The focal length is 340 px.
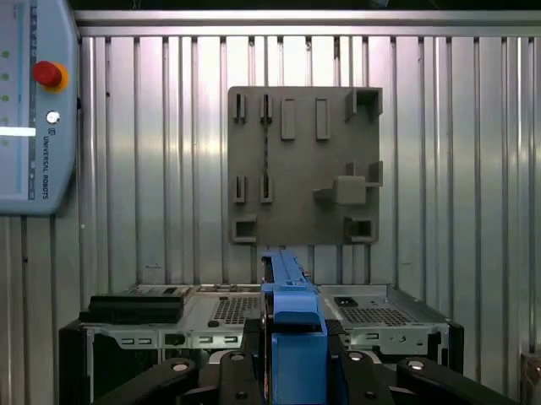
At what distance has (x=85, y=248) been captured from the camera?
0.465 metres

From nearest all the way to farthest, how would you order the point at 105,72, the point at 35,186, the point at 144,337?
1. the point at 144,337
2. the point at 35,186
3. the point at 105,72

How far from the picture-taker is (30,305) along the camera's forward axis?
464mm

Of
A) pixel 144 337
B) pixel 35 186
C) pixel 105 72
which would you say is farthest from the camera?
pixel 105 72

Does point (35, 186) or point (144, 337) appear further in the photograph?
point (35, 186)

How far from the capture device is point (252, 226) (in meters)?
0.433

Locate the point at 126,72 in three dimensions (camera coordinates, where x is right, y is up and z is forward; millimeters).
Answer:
(-198, 186, 463)

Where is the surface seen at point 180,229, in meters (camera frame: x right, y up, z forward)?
(-0.123, -0.033, 0.468)

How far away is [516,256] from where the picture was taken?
47.5cm

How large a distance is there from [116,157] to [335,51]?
34.2 cm

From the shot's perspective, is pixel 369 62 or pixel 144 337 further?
pixel 369 62

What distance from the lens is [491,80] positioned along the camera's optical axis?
47.3 centimetres

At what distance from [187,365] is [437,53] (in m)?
0.526

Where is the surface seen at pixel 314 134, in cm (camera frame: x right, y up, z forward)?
(6.2, 9.8, 45.7)

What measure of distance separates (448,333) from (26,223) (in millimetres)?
535

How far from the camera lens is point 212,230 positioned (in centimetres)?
46.8

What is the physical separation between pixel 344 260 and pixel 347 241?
27 millimetres

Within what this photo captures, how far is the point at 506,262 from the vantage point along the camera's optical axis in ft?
1.557

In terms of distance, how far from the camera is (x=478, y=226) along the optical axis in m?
0.474

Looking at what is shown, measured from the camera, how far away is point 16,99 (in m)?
0.426

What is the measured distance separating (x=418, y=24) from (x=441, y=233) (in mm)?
300

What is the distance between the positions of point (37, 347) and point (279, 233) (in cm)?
37.5
